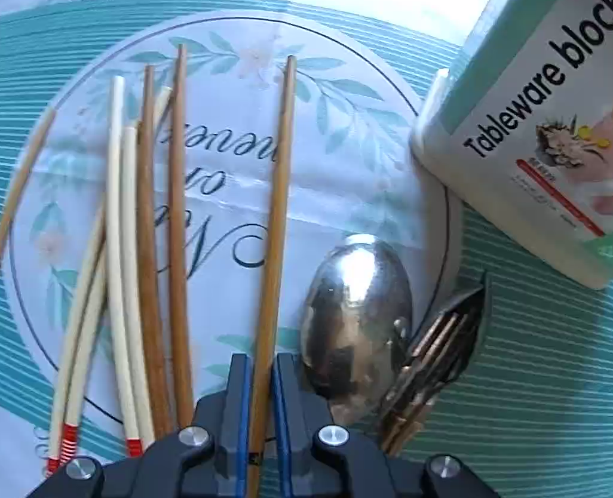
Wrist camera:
Input: distance from the chopstick at x=2, y=240 to the steel spoon at x=355, y=318? Use a full sentence.
Output: The 3D distance between the chopstick at x=2, y=240 and the steel spoon at x=355, y=318 comes to 15.9 centimeters.
Input: distance from the spot at pixel x=233, y=318 to the spot at pixel x=303, y=214? Use a full sentence.
Output: The 3D distance between the spot at pixel x=233, y=318 and the spot at pixel x=303, y=214 comes to 4.7 centimeters.
Input: distance from the spot at pixel x=407, y=352 to the spot at pixel x=184, y=262? Use a full sentence.
Output: The 3D distance between the spot at pixel x=407, y=352 and the spot at pixel x=184, y=262 comes to 8.7 centimeters.
